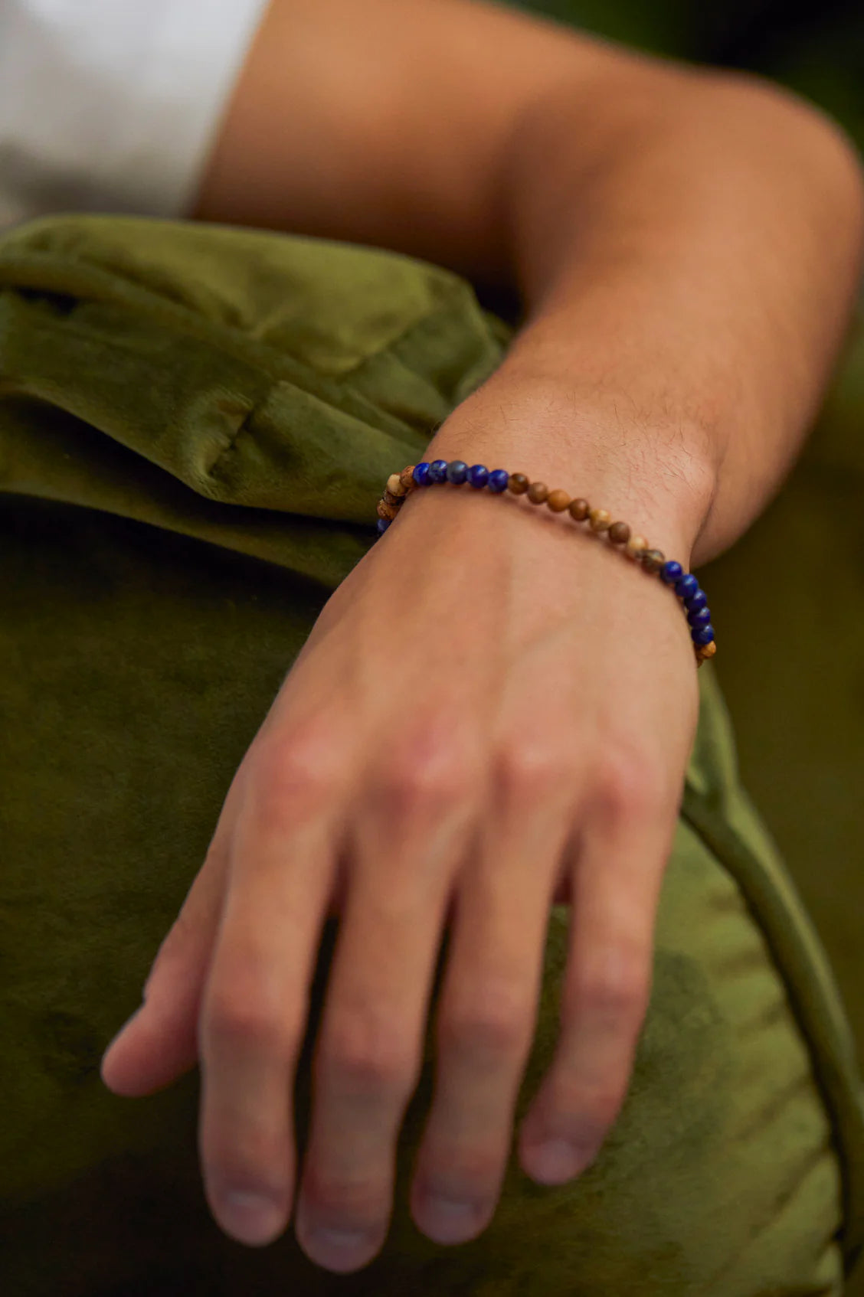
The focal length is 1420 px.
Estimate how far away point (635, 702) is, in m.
0.264
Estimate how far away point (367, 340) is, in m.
0.377
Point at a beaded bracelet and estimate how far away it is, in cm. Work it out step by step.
Pixel: (558, 506)
Edge pixels: (410, 465), (706, 597)
Size in the image = sqrt((706 - 410)**2 + (597 - 465)**2) = 324 px
Physical size ~ 6.6 cm
Distance = focal length * physical size / size in the image = 1420 * 6.6 / 324 = 28.9 cm
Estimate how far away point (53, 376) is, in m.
0.335
